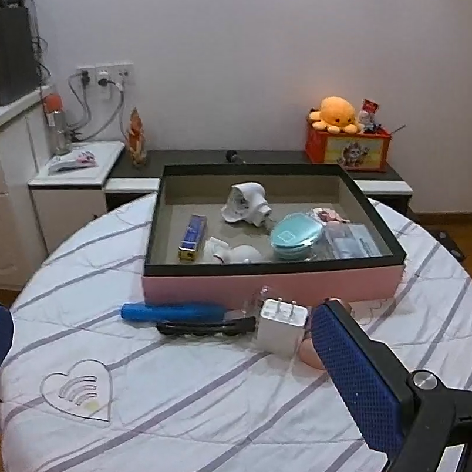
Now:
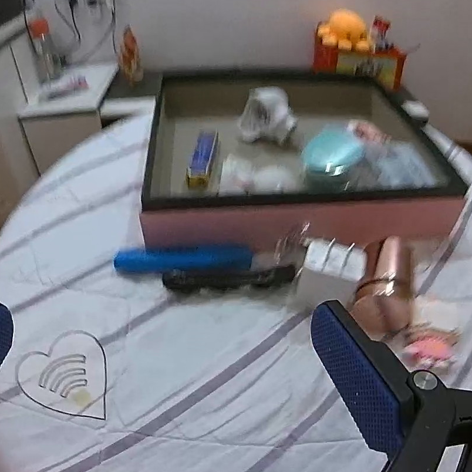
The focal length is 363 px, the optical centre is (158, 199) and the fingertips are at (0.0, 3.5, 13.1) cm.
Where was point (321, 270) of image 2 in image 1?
[273, 319]
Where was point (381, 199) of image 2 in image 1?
[333, 268]
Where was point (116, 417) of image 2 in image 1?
[118, 419]
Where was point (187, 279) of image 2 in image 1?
[175, 326]
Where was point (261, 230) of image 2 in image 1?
[233, 292]
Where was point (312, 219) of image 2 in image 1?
[272, 284]
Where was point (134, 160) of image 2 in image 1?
[138, 235]
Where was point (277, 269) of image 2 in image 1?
[241, 320]
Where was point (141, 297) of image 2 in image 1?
[140, 338]
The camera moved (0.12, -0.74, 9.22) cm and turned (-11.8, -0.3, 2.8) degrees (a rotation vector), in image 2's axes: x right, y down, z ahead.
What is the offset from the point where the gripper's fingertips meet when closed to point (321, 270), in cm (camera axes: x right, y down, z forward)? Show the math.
In image 1: (273, 319)
Lens distortion: too large to triangulate
Depth by eye ≈ 20.2 cm
Right of the camera ≈ 9.9 cm
Down from the camera ≈ 4.3 cm
From the fingertips = (right, down, depth) − fingertips = (9.9, 4.3, 20.2) − (0.0, 3.5, 13.1) = (9.9, 0.8, 7.1) cm
Between the fingers? no
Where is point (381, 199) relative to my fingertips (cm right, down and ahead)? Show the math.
In image 1: (333, 268)
Lens distortion: too large to triangulate
Depth by eye ≈ 23.1 cm
Right of the camera ≈ 16.4 cm
Down from the camera ≈ 0.0 cm
From the fingertips = (right, down, depth) − fingertips = (16.4, 0.0, 23.1) − (0.0, 3.5, 13.1) = (16.4, -3.5, 10.0) cm
Between the fingers? no
